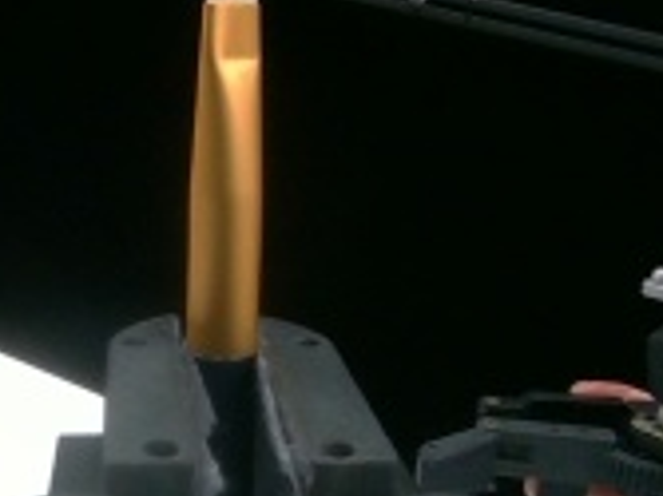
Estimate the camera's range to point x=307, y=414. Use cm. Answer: 9
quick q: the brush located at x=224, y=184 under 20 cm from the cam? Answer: yep
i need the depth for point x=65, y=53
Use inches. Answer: 53
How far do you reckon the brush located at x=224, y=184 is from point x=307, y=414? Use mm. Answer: 27
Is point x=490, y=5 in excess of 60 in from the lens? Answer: nope
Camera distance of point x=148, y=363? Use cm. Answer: 10
